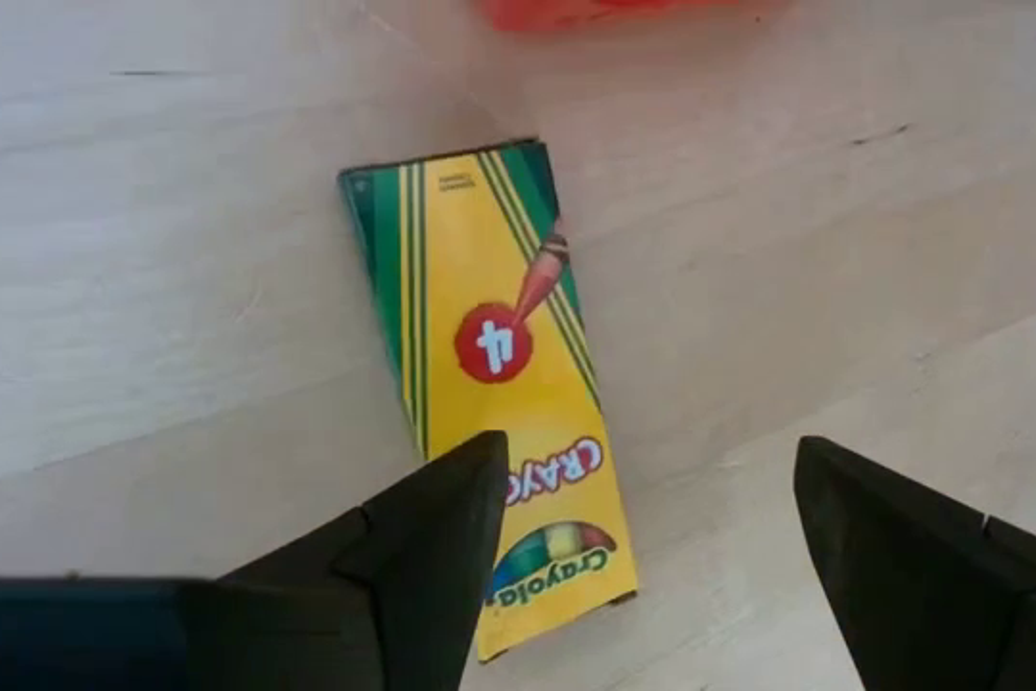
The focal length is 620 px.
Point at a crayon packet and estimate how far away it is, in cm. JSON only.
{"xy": [455, 212], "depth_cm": 11.4}
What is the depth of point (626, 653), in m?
0.152
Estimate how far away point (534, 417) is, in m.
0.125
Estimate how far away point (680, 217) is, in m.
0.144
